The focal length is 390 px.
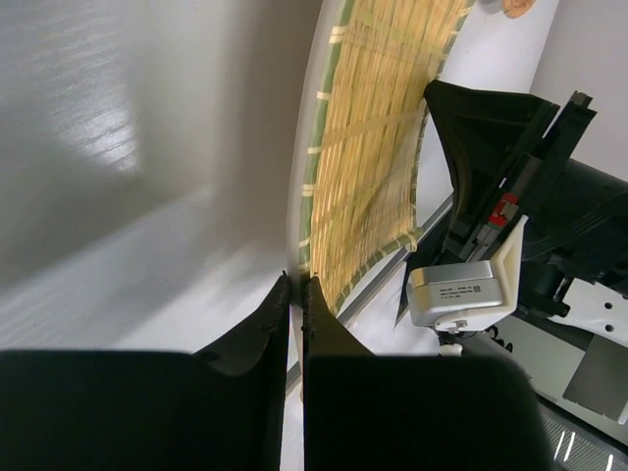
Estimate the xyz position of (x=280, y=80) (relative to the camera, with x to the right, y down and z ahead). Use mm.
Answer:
(-15, -71, 173)

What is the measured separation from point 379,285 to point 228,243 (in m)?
0.232

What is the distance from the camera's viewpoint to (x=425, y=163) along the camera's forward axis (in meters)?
0.358

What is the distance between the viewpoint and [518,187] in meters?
0.202

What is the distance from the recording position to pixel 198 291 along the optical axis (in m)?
0.190

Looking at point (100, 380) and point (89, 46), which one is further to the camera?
point (89, 46)

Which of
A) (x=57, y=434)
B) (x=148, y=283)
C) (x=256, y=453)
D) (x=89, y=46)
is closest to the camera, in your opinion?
(x=57, y=434)

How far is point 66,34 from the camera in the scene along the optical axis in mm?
105

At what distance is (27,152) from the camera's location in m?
0.109

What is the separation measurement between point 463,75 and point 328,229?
0.252 meters

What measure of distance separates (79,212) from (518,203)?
7.84 inches

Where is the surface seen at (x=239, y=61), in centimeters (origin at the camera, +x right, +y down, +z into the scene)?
(-3.0, -7.1, 15.3)

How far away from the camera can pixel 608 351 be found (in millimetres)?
904

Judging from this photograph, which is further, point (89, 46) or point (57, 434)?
point (89, 46)

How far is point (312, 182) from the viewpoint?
0.441 feet

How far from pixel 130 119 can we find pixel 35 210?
41 mm

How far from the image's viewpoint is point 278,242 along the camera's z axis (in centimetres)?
22.5

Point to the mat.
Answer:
(378, 129)
